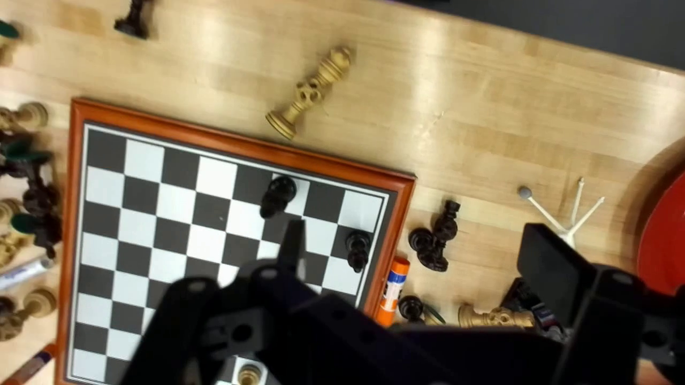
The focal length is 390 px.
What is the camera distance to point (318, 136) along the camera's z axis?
1.390 feet

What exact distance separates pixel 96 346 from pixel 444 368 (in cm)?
54.8

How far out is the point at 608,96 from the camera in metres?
0.406

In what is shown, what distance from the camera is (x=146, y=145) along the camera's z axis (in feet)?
1.356

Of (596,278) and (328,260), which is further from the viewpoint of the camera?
(328,260)

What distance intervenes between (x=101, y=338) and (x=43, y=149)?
0.234 metres

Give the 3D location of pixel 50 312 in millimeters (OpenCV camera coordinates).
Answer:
(-353, 144, 473)

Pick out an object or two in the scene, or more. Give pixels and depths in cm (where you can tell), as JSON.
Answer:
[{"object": "glue stick", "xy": [392, 292], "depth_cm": 44.9}, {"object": "small white tripod", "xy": [567, 235]}, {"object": "chess board", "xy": [214, 214], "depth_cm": 43.0}]

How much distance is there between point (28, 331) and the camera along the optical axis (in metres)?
0.494

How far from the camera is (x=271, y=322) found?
4.38 inches

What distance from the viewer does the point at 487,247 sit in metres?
0.452

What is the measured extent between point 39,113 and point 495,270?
0.535 metres

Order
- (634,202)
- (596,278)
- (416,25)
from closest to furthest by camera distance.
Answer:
(596,278)
(416,25)
(634,202)

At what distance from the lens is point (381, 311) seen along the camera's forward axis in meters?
0.458

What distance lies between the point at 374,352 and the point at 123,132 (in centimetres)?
42.0

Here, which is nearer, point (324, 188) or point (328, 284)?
point (324, 188)

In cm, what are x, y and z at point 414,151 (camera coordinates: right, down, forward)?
(7.7, -4.6, 42.5)

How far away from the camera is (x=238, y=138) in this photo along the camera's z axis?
0.413m
